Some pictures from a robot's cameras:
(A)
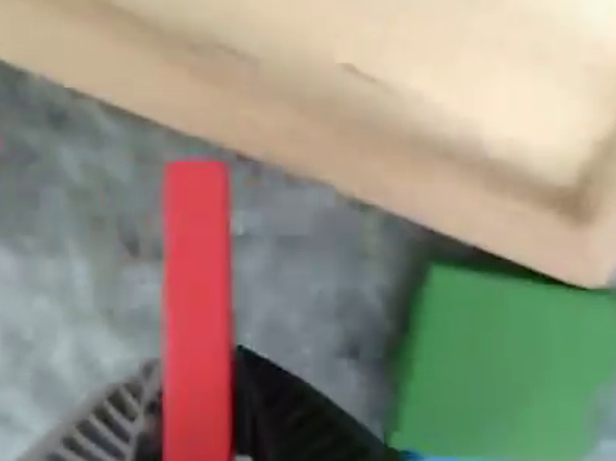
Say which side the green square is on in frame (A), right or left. right
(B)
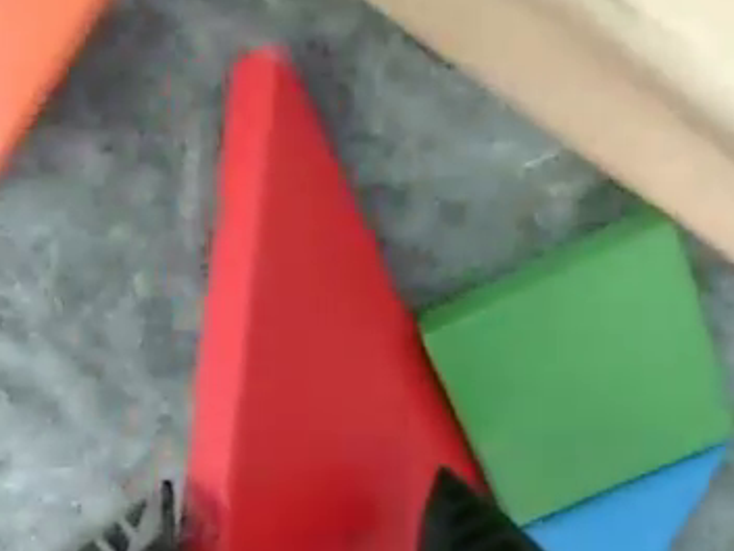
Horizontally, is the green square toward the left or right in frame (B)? right
